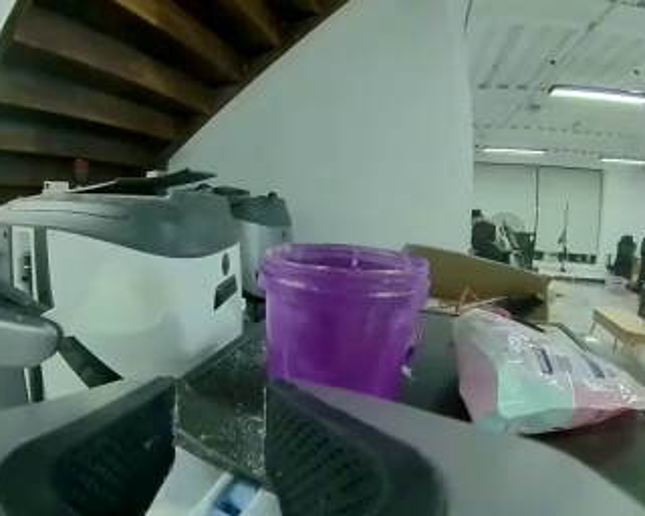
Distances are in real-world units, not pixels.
The distance of the spot at column 152, row 73 from the spot at column 273, row 166 is about 2.7 ft.
Along the camera's viewing axis, the bowl at column 339, row 313 is 0.8 ft out.
The spot at column 154, row 450 sits 0.3 ft from the camera.
In camera coordinates, the spot at column 404, row 156 has a depth of 5.2 ft.
